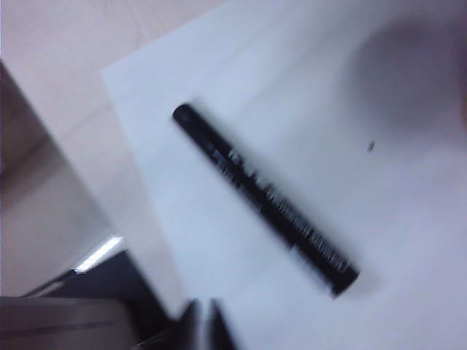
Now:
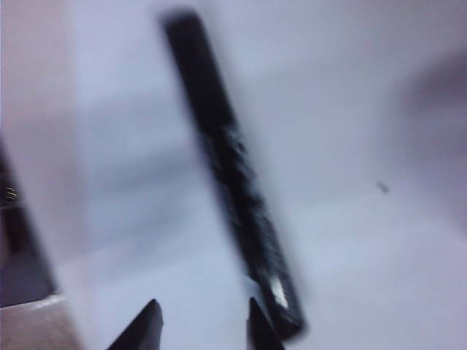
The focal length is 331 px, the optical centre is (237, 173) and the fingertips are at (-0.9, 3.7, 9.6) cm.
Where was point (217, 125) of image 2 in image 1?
[224, 154]
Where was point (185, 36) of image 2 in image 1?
[184, 115]
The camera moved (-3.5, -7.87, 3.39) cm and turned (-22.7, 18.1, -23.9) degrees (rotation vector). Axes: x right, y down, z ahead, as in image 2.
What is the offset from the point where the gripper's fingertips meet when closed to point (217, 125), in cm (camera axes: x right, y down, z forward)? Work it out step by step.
Match in image 1: (224, 154)
Lens distortion: small
Without the rotation = (224, 154) rotated by (22.7, -18.1, 23.9) degrees = (150, -20)
Shift in y = -20 - 125 = -145 px
Pixels from centre = -20 - 173 = -193 px
Depth = (focal length * move down - pixels from centre * move ahead) / shift = (331 * (-7.87) - (-193) * 3.39) / (-145) = (-2604.97 - (-654.27)) / (-145) = -1950.7 / (-145) = 13.5 cm
Right of the camera = (x - centre x) * depth / focal length = (217 - 237) * 13.5 / 331 = -0.8 cm
Down from the camera = (y - centre y) * depth / focal length = (125 - 173) * 13.5 / 331 = -2.0 cm
From the fingertips = (right, down, depth) - fingertips = (-0.8, -2.0, 13.5) - (-0.9, 3.7, 9.6) = (0.1, -5.7, 3.9) cm
Between the fingers? no
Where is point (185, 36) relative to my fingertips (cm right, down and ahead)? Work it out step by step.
Match in image 1: (184, 115)
Lens distortion: small
Without the rotation = (184, 115) rotated by (22.7, -18.1, 23.9) degrees = (118, -101)
Shift in y = -101 - 36 = -137 px
Pixels from centre = -101 - 173 = -274 px
Depth = (focal length * move down - pixels from centre * move ahead) / shift = (331 * (-7.87) - (-274) * 3.39) / (-137) = (-2604.97 - (-928.86)) / (-137) = -1676.11 / (-137) = 12.2 cm
Right of the camera = (x - centre x) * depth / focal length = (185 - 237) * 12.2 / 331 = -1.9 cm
Down from the camera = (y - centre y) * depth / focal length = (36 - 173) * 12.2 / 331 = -5.0 cm
From the fingertips = (right, down, depth) - fingertips = (-1.9, -5.0, 12.2) - (-0.9, 3.7, 9.6) = (-1.0, -8.7, 2.6) cm
Between the fingers? no
